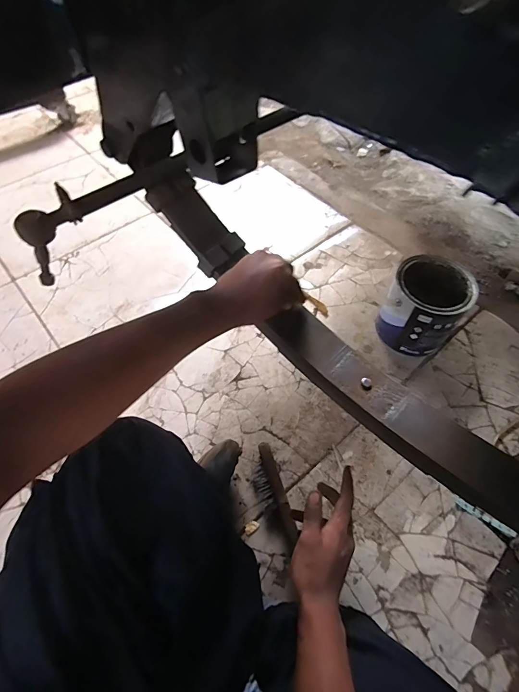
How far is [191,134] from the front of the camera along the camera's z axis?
0.360m

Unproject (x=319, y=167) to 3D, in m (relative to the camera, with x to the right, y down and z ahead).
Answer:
(0.185, -0.547, 1.134)

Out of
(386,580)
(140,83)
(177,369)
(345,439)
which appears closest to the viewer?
(140,83)

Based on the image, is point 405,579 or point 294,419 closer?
point 405,579

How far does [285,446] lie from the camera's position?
2.267ft

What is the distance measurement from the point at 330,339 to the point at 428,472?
0.207 meters

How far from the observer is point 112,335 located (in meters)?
0.347

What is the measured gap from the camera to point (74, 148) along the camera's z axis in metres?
1.191

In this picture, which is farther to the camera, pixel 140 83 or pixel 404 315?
pixel 404 315

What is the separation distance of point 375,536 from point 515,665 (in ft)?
0.750

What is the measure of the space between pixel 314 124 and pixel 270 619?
1.390 meters

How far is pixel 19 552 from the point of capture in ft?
1.401

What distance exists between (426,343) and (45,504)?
69.1 centimetres

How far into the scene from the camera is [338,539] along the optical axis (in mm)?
453

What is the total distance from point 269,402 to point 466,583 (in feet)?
1.392

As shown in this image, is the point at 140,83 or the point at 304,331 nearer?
the point at 140,83

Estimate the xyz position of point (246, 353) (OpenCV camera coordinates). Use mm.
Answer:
(-29, 16, 800)

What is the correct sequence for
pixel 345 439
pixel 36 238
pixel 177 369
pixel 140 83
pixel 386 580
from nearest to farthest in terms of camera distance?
pixel 140 83, pixel 36 238, pixel 386 580, pixel 345 439, pixel 177 369

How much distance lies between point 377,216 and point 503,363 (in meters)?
0.498

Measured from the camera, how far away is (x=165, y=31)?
30.2 centimetres

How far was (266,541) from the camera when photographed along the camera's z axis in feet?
1.947

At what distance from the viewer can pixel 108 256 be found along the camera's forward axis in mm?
941

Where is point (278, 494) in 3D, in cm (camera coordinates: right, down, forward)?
(3.1, 24.5, 61.2)
